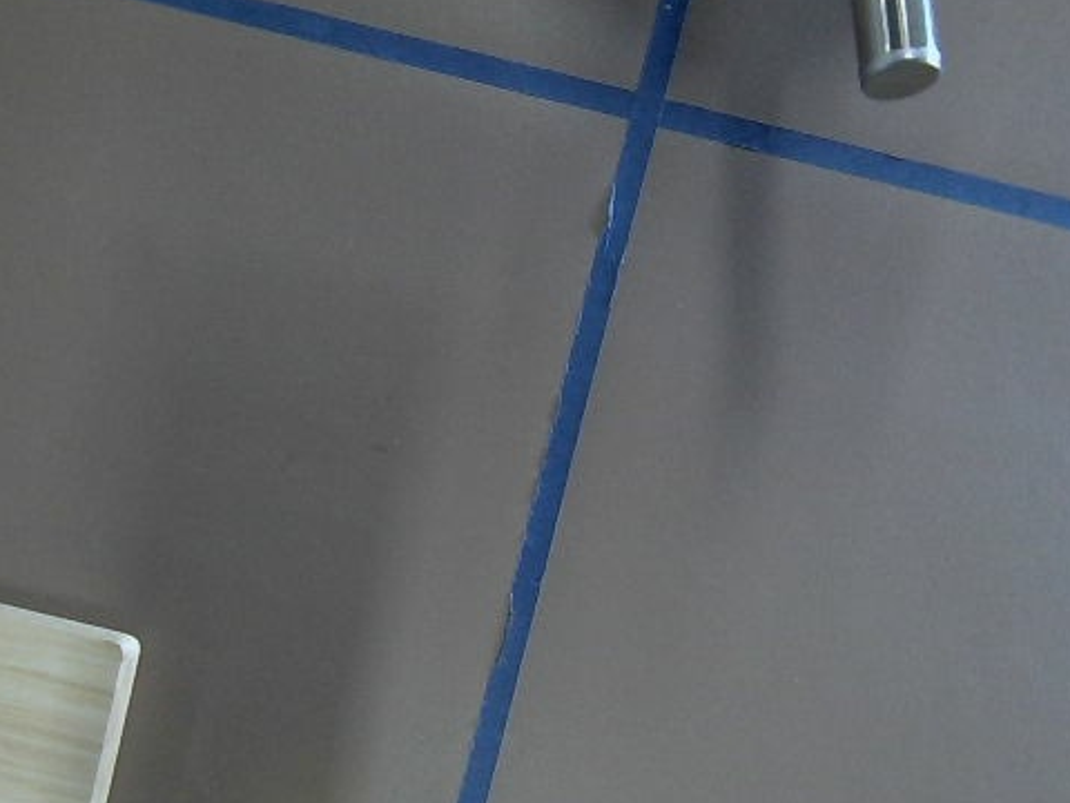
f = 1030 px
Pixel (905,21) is 0.118 meters above the table.
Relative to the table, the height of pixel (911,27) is 0.119 meters.
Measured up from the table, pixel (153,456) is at 0.000 meters.
